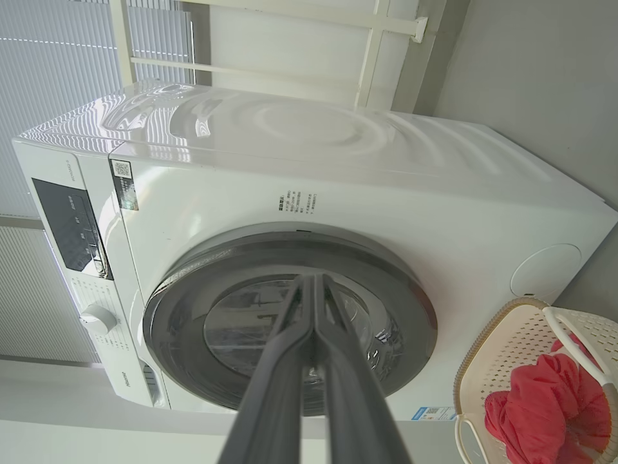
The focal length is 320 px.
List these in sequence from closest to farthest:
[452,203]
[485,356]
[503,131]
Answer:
[452,203] → [485,356] → [503,131]

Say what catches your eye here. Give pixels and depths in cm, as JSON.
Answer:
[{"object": "clothes", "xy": [542, 413], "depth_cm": 38.9}, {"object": "washing machine", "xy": [342, 187], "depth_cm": 40.3}]

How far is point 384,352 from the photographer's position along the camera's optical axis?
0.531m

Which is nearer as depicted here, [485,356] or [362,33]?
[485,356]

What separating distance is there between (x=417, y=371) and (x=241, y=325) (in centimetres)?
31.1

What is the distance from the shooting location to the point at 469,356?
544 mm

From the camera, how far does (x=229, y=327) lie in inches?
20.01

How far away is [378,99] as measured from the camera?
1299 mm

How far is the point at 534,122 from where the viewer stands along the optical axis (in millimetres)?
675

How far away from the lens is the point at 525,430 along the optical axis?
15.34 inches

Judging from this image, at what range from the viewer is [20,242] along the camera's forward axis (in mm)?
1399

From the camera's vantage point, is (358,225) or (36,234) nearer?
(358,225)

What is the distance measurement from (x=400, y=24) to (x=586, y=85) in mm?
783

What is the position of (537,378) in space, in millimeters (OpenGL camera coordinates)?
(331, -211, -436)

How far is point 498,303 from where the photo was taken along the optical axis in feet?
1.618

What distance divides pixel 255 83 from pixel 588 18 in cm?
99.7

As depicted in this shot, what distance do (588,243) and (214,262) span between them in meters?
0.527

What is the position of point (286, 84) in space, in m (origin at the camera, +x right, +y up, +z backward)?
(-0.090, 0.566, -1.262)
